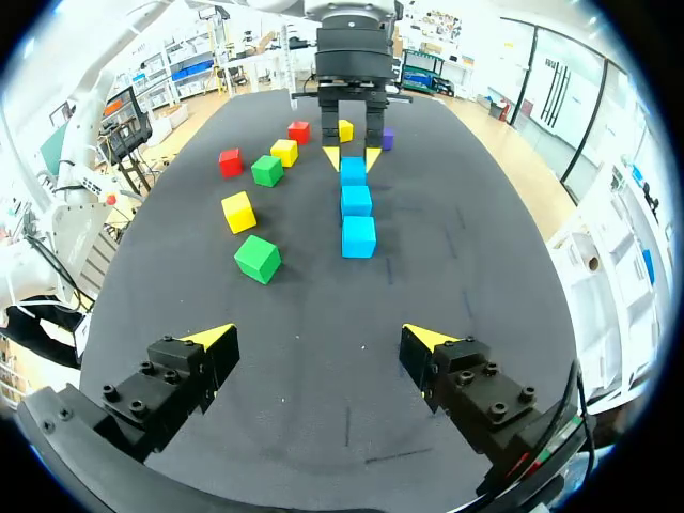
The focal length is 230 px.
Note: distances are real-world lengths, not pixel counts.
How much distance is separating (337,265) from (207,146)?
362 millimetres

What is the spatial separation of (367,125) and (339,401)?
28.0cm

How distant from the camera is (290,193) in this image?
283mm

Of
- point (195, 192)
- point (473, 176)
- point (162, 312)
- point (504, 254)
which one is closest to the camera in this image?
point (162, 312)

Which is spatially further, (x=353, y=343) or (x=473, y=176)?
(x=473, y=176)

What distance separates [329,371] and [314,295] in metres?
0.071

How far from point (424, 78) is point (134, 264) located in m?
4.259

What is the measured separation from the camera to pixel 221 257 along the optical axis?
0.752 ft

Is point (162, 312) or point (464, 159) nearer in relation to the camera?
point (162, 312)

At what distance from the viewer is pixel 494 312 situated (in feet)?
0.618

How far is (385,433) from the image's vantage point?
13.3 cm

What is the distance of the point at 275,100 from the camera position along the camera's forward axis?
0.501 meters

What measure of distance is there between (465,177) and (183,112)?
3412 millimetres

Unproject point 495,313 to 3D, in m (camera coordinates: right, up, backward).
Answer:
(0.181, -0.070, -0.188)

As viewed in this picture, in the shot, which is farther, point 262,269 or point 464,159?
point 464,159

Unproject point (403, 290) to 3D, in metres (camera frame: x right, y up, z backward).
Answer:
(0.073, -0.040, -0.208)

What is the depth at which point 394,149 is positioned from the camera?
1.150 ft

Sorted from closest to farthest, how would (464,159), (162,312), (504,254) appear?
(162,312), (504,254), (464,159)

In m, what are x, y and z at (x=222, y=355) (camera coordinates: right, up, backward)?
(-0.046, -0.047, -0.084)

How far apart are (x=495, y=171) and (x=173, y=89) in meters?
4.860

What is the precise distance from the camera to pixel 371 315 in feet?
0.637

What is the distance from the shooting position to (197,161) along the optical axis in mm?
342

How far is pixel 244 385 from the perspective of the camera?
0.515 ft
